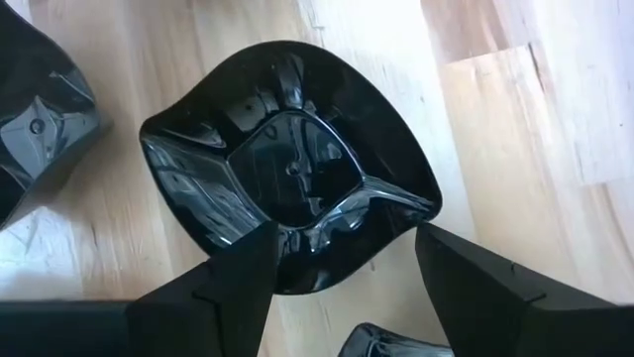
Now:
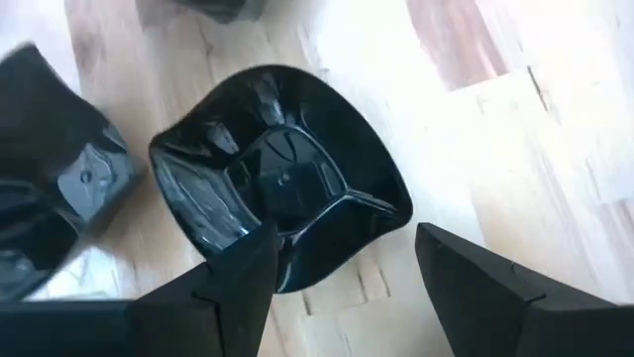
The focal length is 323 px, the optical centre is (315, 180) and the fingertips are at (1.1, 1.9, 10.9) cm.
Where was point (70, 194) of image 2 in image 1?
[16, 147]
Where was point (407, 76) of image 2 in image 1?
[407, 42]
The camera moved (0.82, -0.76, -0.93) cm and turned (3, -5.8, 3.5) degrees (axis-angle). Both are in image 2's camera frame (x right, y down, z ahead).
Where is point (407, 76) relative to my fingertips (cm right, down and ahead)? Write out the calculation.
Same point in image 1: (407, 42)
Lens distortion: small
With the camera's turn undone = (407, 42) rotated by (-3, 5.8, -3.5) degrees = (433, 51)
Shift in x = 433 - 407 = 26 px
Pixels from centre = 433 - 315 = 118 px
Depth = (focal length · move right - pixels from centre · move ahead) / shift = (323 · 0.82 - 118 · (-0.93)) / 26 = (264.86 - (-109.74)) / 26 = 374.6 / 26 = 14.4 cm
Right of the camera = (x - centre x) · depth / focal length = (407 - 315) · 14.4 / 323 = 4.1 cm
Down from the camera = (y - centre y) · depth / focal length = (76 - 180) · 14.4 / 323 = -4.6 cm
Offset = (right, down, depth) - fingertips = (4.1, -4.6, 14.4) - (1.1, 1.9, 10.9) = (3.0, -6.5, 3.5) cm
Would the fingertips close on that exact spot? no
